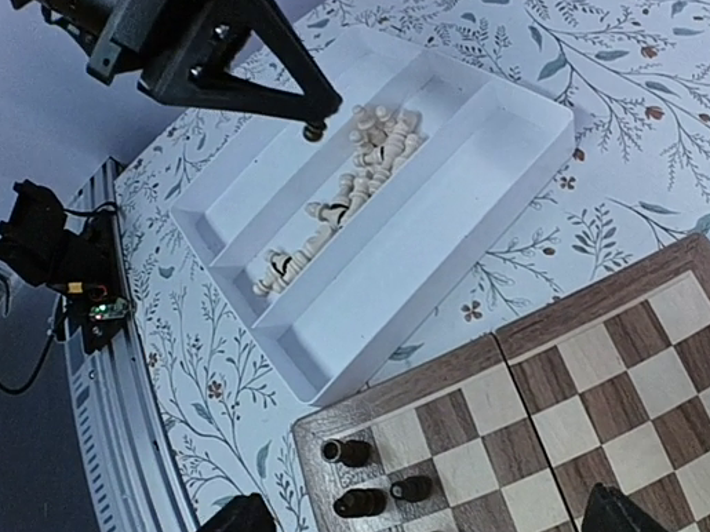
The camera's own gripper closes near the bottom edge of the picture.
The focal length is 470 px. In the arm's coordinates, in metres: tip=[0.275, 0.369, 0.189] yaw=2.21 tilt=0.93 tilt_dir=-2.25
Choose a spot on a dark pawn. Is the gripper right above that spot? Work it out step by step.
Dark pawn: pixel (359, 502)
Where the gripper would land: (518, 497)
Error right in the image: about -0.077 m
Error up in the image: about 0.000 m
Image right, in the arm's axes = (cos(yaw), sin(yaw)) = (cos(2.21), sin(2.21)) = (-0.597, 0.803)
Image up, in the arm's axes = (-sin(yaw), cos(yaw)) = (-0.803, -0.597)
Move = error right * image right + error up * image up = -0.077 * (-0.597, 0.803) + 0.000 * (-0.803, -0.597) = (0.046, -0.062) m
Goal = tip + move = (0.275, 0.369) + (0.046, -0.062) = (0.321, 0.307) m
Length of the move = sqrt(0.046^2 + (-0.062)^2) = 0.077 m
Lined up (within 0.02 m)? 0.077 >= 0.02, so no
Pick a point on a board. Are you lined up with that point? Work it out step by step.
Board: pixel (644, 385)
Where the gripper would land: (518, 497)
Error right in the image: about 0.072 m
Error up in the image: about 0.052 m
Image right, in the arm's axes = (cos(yaw), sin(yaw)) = (cos(2.21), sin(2.21)) = (-0.597, 0.803)
Image up, in the arm's axes = (-sin(yaw), cos(yaw)) = (-0.803, -0.597)
Move = error right * image right + error up * image up = 0.072 * (-0.597, 0.803) + 0.052 * (-0.803, -0.597) = (-0.085, 0.027) m
Goal = tip + move = (0.275, 0.369) + (-0.085, 0.027) = (0.190, 0.396) m
Length of the move = sqrt((-0.085)^2 + 0.027^2) = 0.089 m
Lined up (within 0.02 m)? 0.089 >= 0.02, so no
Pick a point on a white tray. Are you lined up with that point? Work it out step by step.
White tray: pixel (501, 138)
Where the gripper would land: (518, 497)
Error right in the image: about 0.010 m (measured in the arm's xy plane; from this camera angle, the point appears left of the landing spot)
Error up in the image: about 0.255 m
Image right, in the arm's axes = (cos(yaw), sin(yaw)) = (cos(2.21), sin(2.21)) = (-0.597, 0.803)
Image up, in the arm's axes = (-sin(yaw), cos(yaw)) = (-0.803, -0.597)
Move = error right * image right + error up * image up = 0.010 * (-0.597, 0.803) + 0.255 * (-0.803, -0.597) = (-0.211, -0.144) m
Goal = tip + move = (0.275, 0.369) + (-0.211, -0.144) = (0.064, 0.225) m
Length of the move = sqrt((-0.211)^2 + (-0.144)^2) = 0.255 m
Lined up (within 0.02 m)? 0.255 >= 0.02, so no
